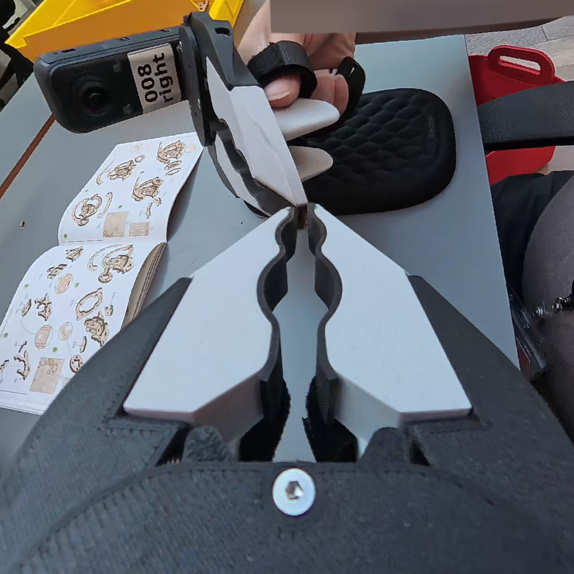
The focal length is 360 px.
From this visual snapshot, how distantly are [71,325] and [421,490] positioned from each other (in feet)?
1.091

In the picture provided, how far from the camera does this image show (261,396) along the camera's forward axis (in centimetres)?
7.5

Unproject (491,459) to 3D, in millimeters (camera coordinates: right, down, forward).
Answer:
(33, 27, 60)

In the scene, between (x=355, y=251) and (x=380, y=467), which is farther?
(x=355, y=251)

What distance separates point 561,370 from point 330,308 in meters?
0.229

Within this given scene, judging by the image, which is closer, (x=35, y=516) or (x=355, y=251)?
(x=35, y=516)

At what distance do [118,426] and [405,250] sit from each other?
0.728ft

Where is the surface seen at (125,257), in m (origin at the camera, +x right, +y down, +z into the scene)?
(-0.143, -0.030, 0.328)

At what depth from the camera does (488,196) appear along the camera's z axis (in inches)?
9.63

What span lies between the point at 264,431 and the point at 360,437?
0.563ft

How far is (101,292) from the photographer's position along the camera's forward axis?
318 mm

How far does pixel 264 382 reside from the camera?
74 millimetres

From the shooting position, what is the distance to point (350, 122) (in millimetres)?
298

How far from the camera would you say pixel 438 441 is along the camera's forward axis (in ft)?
0.205

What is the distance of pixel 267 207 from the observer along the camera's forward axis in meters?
0.164

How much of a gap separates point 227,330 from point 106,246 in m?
0.318

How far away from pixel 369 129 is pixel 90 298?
27.9cm

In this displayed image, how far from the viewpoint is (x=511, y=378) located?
0.070 metres

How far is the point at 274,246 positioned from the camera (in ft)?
0.352

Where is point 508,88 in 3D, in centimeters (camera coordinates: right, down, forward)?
(60.8, -54.9, 89.3)
